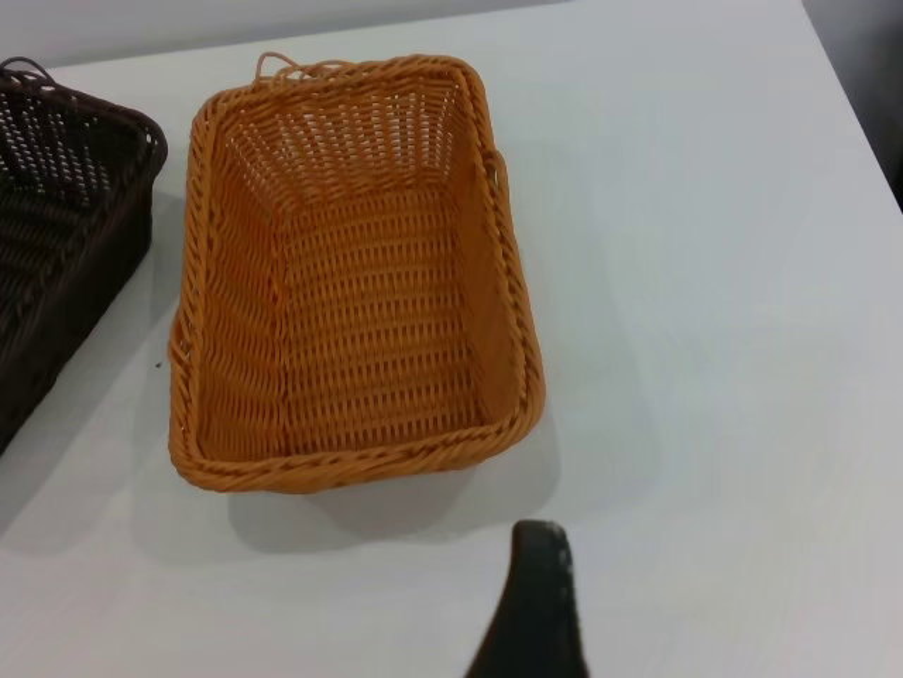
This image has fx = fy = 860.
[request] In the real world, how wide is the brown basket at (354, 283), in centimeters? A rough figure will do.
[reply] Approx. 20 centimeters.
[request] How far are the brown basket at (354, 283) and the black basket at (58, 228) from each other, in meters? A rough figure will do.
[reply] Approx. 0.24 meters.
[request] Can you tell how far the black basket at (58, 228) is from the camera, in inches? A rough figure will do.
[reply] Approx. 25 inches.
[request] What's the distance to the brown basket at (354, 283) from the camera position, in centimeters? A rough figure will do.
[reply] Approx. 59 centimeters.
